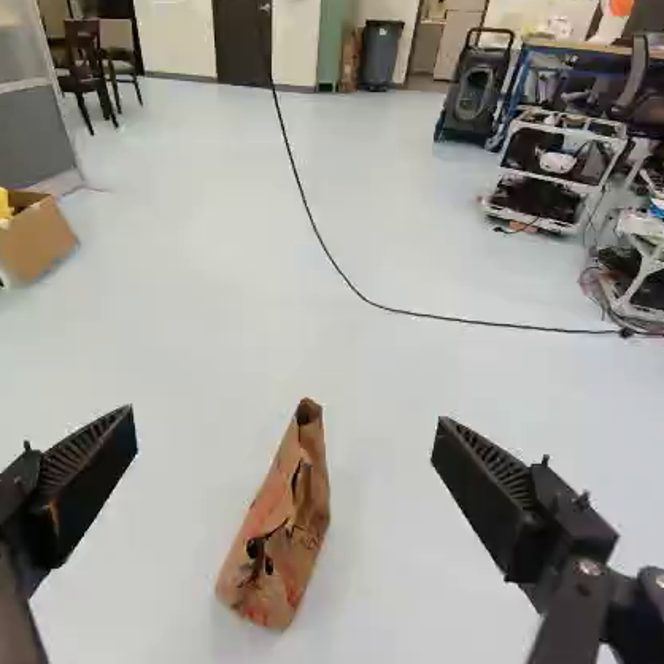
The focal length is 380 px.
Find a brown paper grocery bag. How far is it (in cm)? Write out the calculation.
Pixel: (277, 582)
Endpoints: (246, 616), (325, 445)
Size in the image = sqrt((325 - 246)^2 + (616 - 445)^2) = 188 px
Physical size: about 39.3 cm
Depth = focal length * physical size / size in the image = 380 * 39.3 / 188 = 79.4 cm
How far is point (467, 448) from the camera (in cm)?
15.0
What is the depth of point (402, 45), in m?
6.26
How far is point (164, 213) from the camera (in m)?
2.45
